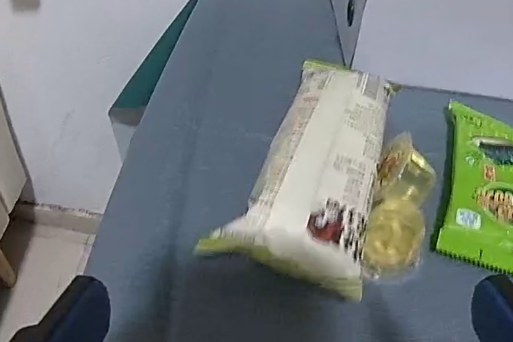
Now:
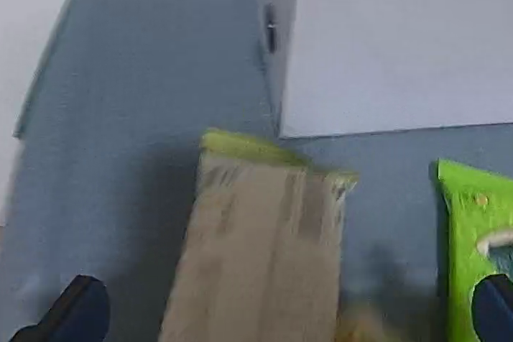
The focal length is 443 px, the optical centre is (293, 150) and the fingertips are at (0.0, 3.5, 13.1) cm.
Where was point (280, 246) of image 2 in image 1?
[352, 97]
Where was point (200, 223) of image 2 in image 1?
[306, 87]
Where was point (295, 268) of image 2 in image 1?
[361, 107]
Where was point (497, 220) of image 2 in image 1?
[486, 132]
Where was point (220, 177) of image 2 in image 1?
[316, 74]
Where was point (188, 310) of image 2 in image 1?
[297, 114]
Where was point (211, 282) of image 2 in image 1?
[312, 105]
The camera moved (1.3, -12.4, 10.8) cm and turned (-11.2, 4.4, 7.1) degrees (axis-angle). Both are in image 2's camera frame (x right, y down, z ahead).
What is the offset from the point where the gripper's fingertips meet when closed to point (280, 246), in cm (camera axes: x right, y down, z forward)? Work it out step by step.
In image 1: (352, 97)
Lens distortion: small
Without the rotation = (352, 97) rotated by (11.2, -4.4, -7.1) degrees = (307, 2)
Parallax in y = 2 - 246 = -244 px
Pixels from centre = 2 - 150 = -148 px
Depth = (focal length · move down - pixels from centre · move ahead) / parallax = (443 · (-12.4) - (-148) · 10.8) / (-244) = (-5493.2 - (-1598.4)) / (-244) = -3894.8 / (-244) = 16.0 cm
Right of the camera = (x - centre x) · depth / focal length = (280 - 293) · 16.0 / 443 = -0.5 cm
Down from the camera = (y - centre y) · depth / focal length = (246 - 150) · 16.0 / 443 = 3.5 cm
From the fingertips = (right, down, depth) - fingertips = (-0.5, 3.5, 16.0) - (0.0, 3.5, 13.1) = (-0.5, 0.0, 2.9) cm
Would the fingertips close on that exact spot? no
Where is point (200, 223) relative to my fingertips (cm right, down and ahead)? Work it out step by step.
In image 1: (306, 87)
Lens distortion: small
Without the rotation = (306, 87) rotated by (11.2, -4.4, -7.1) degrees = (258, -4)
Parallax in y = -4 - 223 = -227 px
Pixels from centre = -4 - 150 = -154 px
Depth = (focal length · move down - pixels from centre · move ahead) / parallax = (443 · (-12.4) - (-154) · 10.8) / (-227) = (-5493.2 - (-1663.2)) / (-227) = -3830 / (-227) = 16.9 cm
Right of the camera = (x - centre x) · depth / focal length = (200 - 293) · 16.9 / 443 = -3.5 cm
Down from the camera = (y - centre y) · depth / focal length = (223 - 150) · 16.9 / 443 = 2.8 cm
From the fingertips = (right, down, depth) - fingertips = (-3.5, 2.8, 16.9) - (0.0, 3.5, 13.1) = (-3.5, -0.7, 3.8) cm
Would the fingertips close on that exact spot? no
